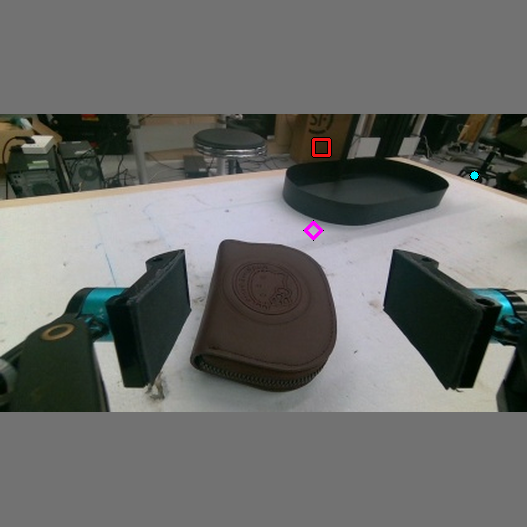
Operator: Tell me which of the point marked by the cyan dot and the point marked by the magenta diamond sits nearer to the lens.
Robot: the point marked by the magenta diamond
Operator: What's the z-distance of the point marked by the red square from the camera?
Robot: roughly 2489 mm
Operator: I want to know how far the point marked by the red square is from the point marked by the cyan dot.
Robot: roughly 1709 mm
